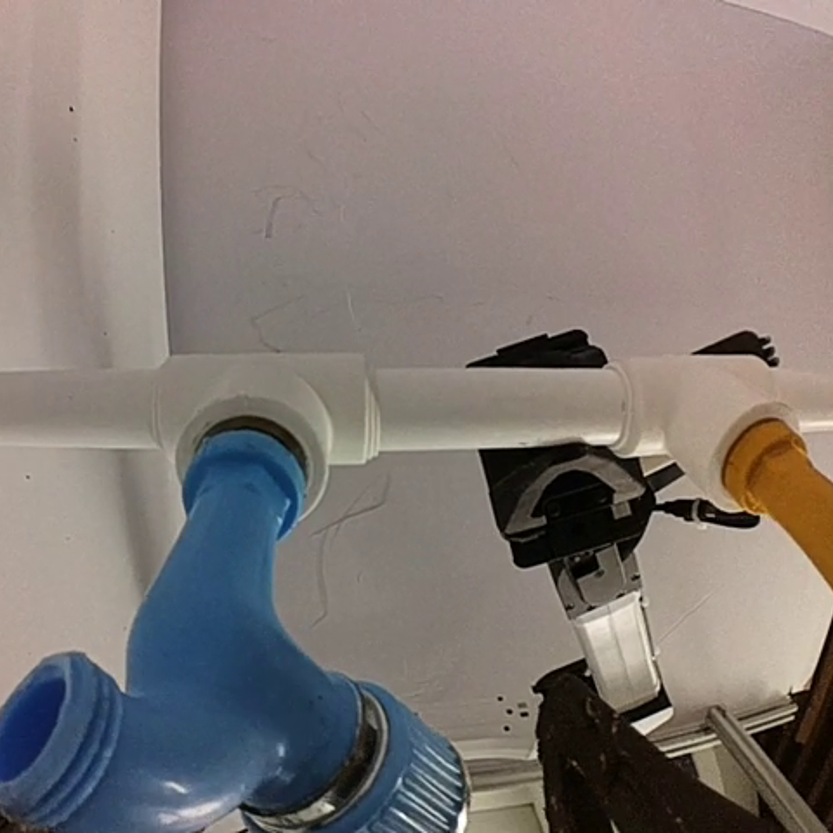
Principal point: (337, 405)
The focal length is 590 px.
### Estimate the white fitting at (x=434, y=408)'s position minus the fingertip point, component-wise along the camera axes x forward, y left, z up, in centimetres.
(7.8, -2.8, 5.1)

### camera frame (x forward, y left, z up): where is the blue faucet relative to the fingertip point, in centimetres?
(-2.9, 1.4, 1.3)

